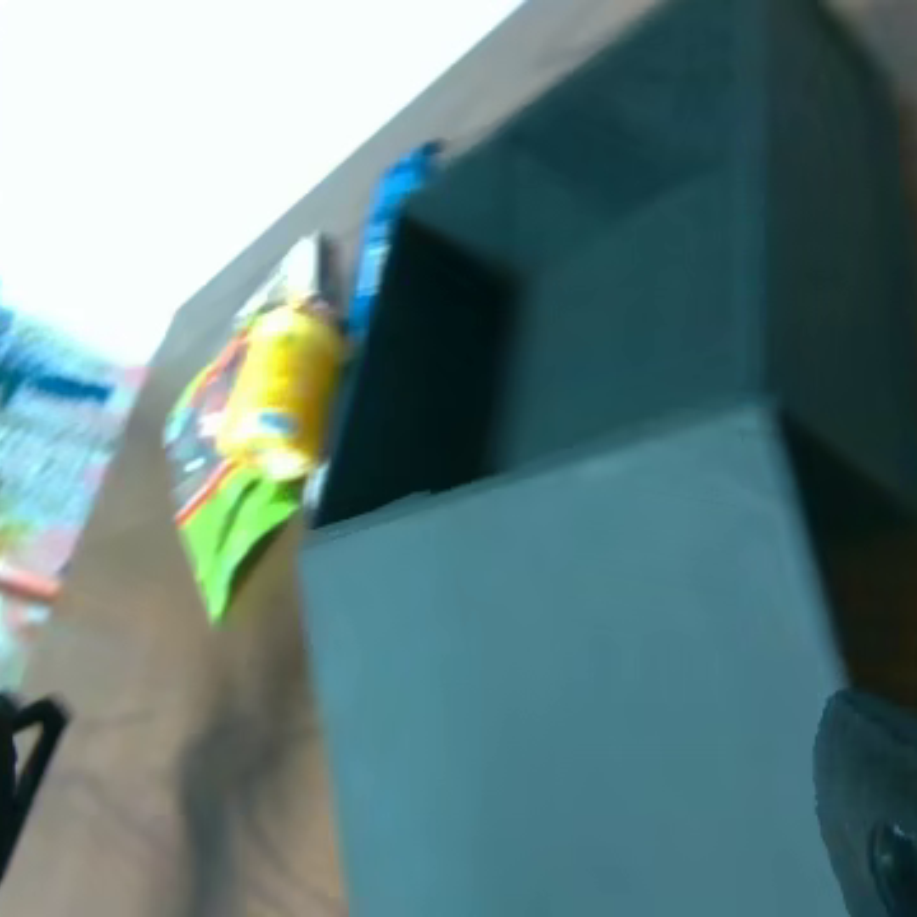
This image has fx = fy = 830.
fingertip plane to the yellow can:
0.37m.
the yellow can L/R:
Left.
